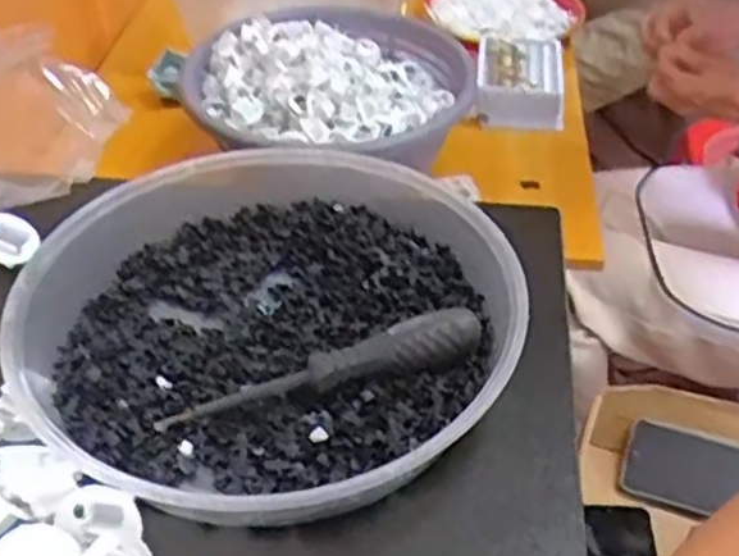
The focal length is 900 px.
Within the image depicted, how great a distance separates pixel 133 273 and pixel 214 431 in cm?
11.7

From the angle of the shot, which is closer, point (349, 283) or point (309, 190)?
point (349, 283)

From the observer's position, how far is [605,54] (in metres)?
1.809

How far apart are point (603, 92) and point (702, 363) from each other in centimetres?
102.2

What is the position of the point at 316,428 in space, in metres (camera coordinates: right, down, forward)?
(-0.023, 0.065, 0.390)

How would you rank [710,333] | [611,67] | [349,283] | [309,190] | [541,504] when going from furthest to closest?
[611,67]
[710,333]
[309,190]
[349,283]
[541,504]

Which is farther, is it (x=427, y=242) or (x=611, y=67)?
(x=611, y=67)

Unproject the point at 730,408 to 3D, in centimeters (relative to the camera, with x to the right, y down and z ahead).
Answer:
(35.5, 12.8, 86.3)

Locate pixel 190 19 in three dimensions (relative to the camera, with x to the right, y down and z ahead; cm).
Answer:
(-23.2, -33.5, 120.6)

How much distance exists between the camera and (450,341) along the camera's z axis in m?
0.410

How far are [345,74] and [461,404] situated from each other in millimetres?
581

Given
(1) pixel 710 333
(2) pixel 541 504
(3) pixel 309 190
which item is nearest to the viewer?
(2) pixel 541 504

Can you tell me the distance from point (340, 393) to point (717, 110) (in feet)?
2.255

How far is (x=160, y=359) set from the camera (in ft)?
1.409

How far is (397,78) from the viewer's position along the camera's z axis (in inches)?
39.81

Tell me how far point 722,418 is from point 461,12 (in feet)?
2.427

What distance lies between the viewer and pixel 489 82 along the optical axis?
1.065 m

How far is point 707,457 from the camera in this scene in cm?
86.9

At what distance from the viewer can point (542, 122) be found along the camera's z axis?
3.540 feet

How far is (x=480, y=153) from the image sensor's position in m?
1.010

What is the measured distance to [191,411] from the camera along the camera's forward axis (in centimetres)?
40.7

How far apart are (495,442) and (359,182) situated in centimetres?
17.4
